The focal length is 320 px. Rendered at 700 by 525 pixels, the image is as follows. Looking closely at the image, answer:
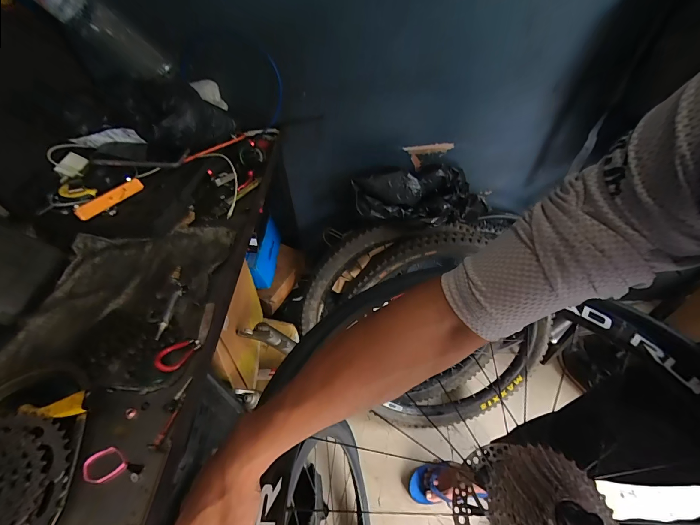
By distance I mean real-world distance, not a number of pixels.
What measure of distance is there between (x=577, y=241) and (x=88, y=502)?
48.7cm

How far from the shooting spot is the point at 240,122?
0.963 m

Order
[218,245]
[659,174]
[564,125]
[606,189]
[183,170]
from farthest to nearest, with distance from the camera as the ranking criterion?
[564,125] > [183,170] > [218,245] > [606,189] > [659,174]

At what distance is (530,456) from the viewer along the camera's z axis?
35.6 cm

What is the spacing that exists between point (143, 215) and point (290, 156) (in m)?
0.474

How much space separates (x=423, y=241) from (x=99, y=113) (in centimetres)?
73.9

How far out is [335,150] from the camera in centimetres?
92.0

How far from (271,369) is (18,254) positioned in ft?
1.794

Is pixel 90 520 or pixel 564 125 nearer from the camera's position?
pixel 90 520

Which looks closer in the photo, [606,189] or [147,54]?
[606,189]

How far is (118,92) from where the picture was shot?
554 millimetres

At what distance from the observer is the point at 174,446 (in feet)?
1.216

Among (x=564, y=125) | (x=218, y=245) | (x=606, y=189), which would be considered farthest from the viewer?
(x=564, y=125)

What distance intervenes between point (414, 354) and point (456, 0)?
0.565 m

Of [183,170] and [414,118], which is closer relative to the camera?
[183,170]

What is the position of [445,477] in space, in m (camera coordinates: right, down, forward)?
(0.292, 0.656, 0.976)

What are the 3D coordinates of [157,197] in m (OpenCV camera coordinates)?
(-0.341, -0.114, 0.565)

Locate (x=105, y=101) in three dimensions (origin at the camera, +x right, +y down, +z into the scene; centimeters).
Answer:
(-42.0, -27.6, 54.8)

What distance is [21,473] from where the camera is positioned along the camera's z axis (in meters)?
0.298

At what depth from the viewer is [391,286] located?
1.703ft

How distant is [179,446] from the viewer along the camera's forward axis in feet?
1.239

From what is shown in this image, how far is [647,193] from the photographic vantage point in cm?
19.6

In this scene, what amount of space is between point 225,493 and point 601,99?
3.448 ft
